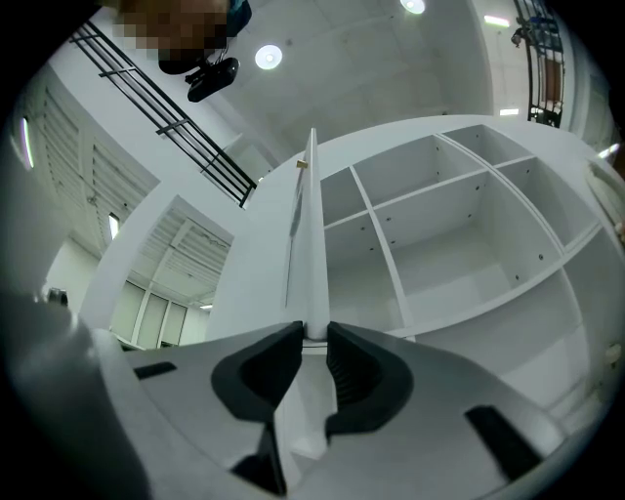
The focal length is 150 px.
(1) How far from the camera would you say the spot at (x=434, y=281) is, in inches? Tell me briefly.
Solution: The distance from the camera to the spot at (x=434, y=281) is 16.7 in.
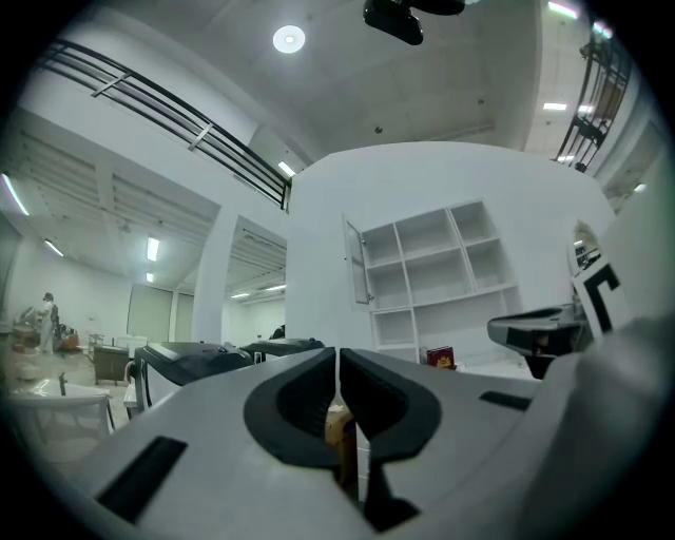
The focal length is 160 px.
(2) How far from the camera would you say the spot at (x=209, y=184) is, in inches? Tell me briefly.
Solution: The distance from the camera to the spot at (x=209, y=184) is 50.8 in.
